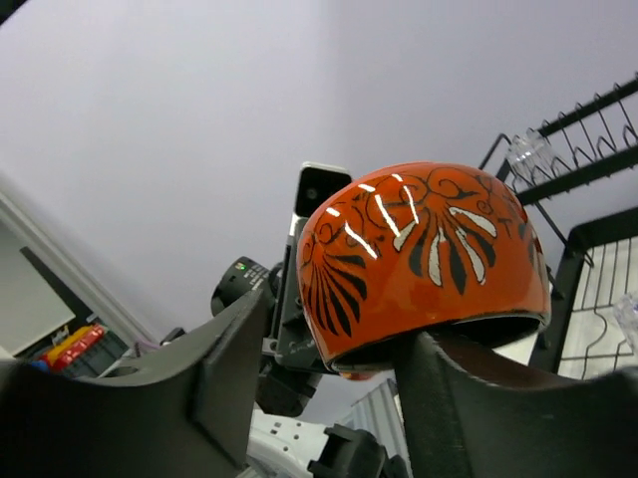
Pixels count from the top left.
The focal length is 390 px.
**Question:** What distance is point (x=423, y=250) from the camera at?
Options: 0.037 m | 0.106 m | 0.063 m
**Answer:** 0.106 m

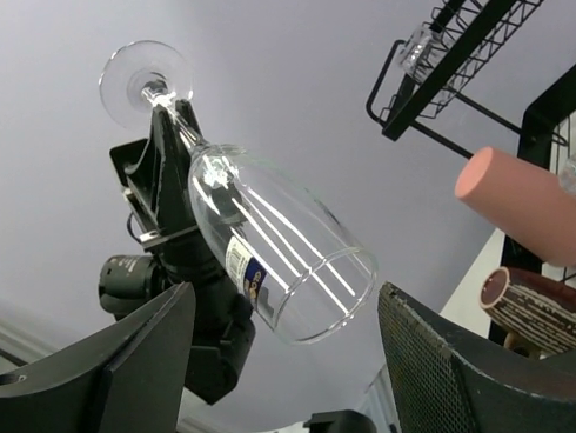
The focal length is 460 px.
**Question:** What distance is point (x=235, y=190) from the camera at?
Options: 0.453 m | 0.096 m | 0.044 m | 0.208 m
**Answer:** 0.208 m

